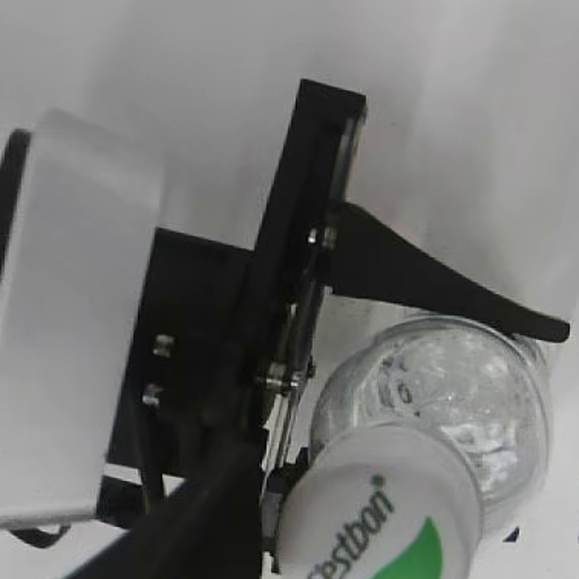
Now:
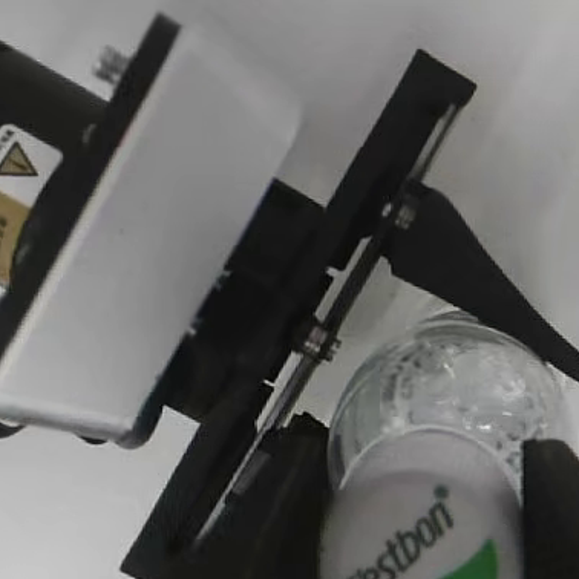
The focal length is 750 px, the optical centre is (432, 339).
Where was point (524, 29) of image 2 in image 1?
[415, 25]
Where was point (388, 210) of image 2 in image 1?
[314, 235]
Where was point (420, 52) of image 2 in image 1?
[304, 81]
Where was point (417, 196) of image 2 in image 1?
[338, 215]
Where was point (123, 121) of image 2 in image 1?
[2, 237]
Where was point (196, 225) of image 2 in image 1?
[98, 309]
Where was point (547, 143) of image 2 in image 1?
[468, 124]
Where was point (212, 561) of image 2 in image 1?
on the gripper
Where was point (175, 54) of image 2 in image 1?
[30, 163]
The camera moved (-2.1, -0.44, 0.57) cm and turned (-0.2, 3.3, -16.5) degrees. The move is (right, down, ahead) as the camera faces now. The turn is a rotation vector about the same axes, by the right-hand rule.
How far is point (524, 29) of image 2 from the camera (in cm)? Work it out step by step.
Match in image 1: (415, 25)
Lens distortion: small
Corrected for the turn = (415, 25) rotated by (0.2, -3.3, 16.5) degrees = (463, 24)
Shift in x = 463 - 524 = -61 px
Pixels from centre = 463 - 432 = 31 px
Depth = (focal length × move right - pixels from centre × move ahead) / shift = (750 × (-2.1) - 31 × 0.57) / (-61) = (-1575 - 17.67) / (-61) = -1592.67 / (-61) = 26.1 cm
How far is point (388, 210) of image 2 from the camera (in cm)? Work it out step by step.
Match in image 1: (314, 235)
Lens distortion: small
Corrected for the turn = (314, 235) rotated by (0.2, -3.3, 16.5) degrees = (305, 196)
Shift in x = 305 - 388 = -83 px
Pixels from centre = 305 - 432 = -127 px
Depth = (focal length × move right - pixels from centre × move ahead) / shift = (750 × (-2.1) - (-127) × 0.57) / (-83) = (-1575 - (-72.39)) / (-83) = -1502.61 / (-83) = 18.1 cm
